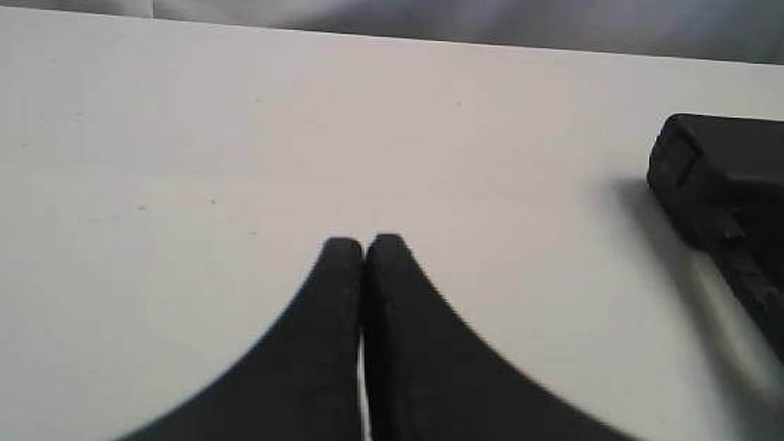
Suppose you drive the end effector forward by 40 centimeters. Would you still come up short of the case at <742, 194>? No
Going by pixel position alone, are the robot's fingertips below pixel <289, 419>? No.
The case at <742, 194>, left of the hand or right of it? The case at <742, 194>? right.
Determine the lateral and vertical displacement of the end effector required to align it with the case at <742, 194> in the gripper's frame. Move 22.2 centimeters right and 10.9 centimeters down.
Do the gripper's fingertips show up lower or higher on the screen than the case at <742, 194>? The gripper's fingertips are lower in the image.
